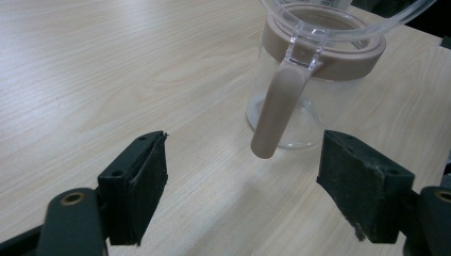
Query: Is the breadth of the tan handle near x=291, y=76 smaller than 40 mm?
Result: yes
